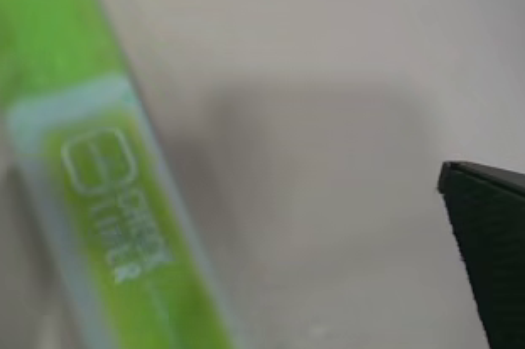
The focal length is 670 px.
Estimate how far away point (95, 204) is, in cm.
10.7
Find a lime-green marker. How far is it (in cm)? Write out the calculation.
Location: (127, 255)
Edges: (55, 264), (186, 215)
Size in pixels = √((186 - 55)² + (264 - 215)²) = 140 px
True size ≈ 2.2 cm
Depth = focal length · true size / size in pixels = 670 · 2.2 / 140 = 10.5 cm
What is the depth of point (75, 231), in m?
0.106
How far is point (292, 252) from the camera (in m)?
0.119
